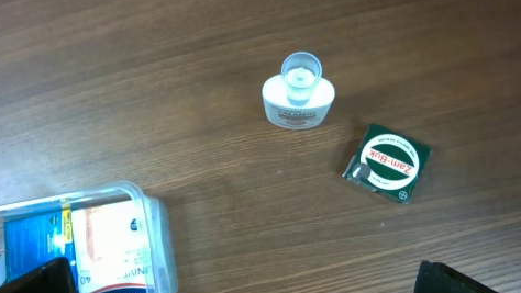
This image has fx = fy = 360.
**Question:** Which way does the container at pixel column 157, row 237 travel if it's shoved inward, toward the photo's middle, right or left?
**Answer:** Right.

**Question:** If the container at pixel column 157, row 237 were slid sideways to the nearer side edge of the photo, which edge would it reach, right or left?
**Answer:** Left.

